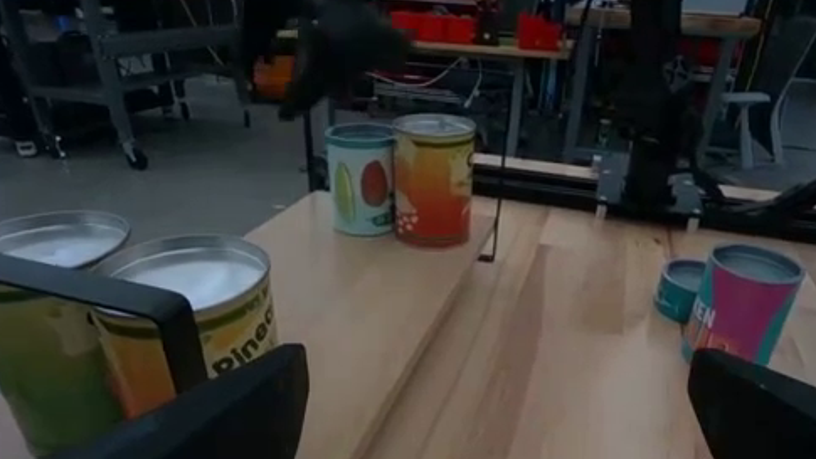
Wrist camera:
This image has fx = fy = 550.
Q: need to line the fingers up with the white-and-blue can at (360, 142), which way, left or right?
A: left
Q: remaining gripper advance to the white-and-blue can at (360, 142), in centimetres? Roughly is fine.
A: ~36 cm
